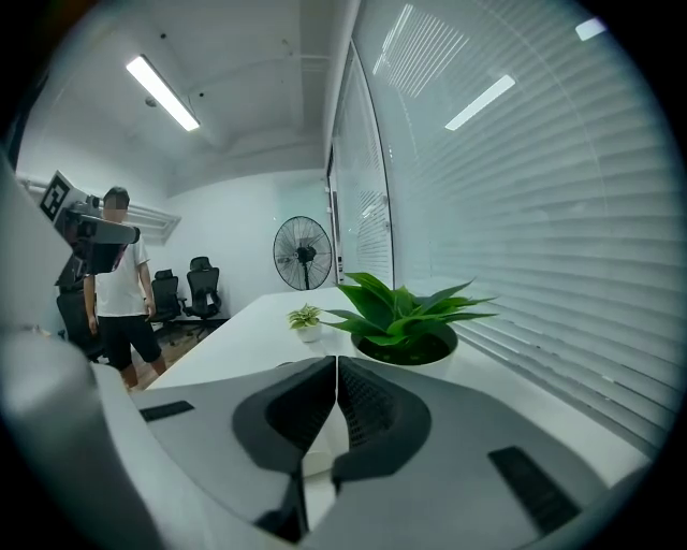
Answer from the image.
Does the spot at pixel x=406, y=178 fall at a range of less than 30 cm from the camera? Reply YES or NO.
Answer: NO
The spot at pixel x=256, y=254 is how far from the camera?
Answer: It's roughly 239 cm from the lens.
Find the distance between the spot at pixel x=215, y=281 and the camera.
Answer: About 203 cm from the camera.
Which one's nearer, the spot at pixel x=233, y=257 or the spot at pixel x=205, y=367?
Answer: That would be the spot at pixel x=205, y=367.
